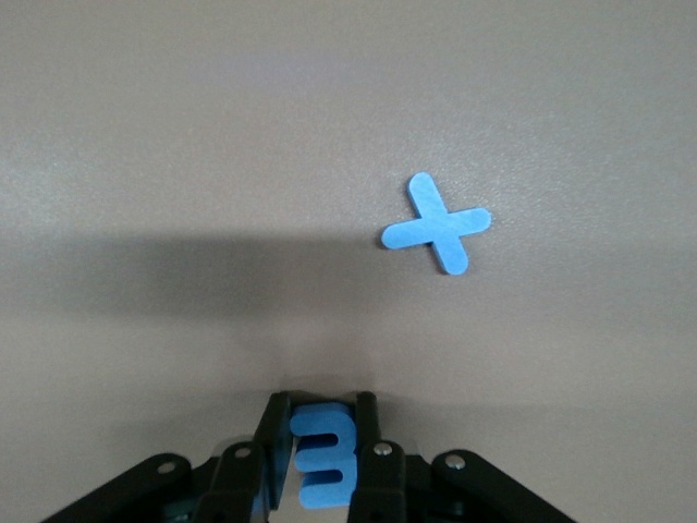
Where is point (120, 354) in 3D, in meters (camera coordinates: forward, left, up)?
(0.154, 0.085, -0.034)

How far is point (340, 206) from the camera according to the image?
14.9cm

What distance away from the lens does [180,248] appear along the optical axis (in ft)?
0.494

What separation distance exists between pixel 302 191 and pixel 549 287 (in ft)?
0.309

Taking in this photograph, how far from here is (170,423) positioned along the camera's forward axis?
156 millimetres

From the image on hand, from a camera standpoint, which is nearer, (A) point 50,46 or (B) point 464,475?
(B) point 464,475

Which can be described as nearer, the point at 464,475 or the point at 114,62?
the point at 464,475

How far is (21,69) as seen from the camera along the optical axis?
0.146 meters

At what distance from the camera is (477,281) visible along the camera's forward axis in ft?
0.493

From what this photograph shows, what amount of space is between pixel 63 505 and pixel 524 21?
0.243 m

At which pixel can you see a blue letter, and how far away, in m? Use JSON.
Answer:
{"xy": [322, 469], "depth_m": 0.147}

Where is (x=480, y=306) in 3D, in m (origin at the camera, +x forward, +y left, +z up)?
(0.151, -0.047, -0.016)

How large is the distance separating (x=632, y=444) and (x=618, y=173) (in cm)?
9.9

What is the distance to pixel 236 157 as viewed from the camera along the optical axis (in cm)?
14.8

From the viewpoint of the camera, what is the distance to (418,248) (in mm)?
150

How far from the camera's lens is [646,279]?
0.489ft

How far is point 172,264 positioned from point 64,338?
0.162 ft
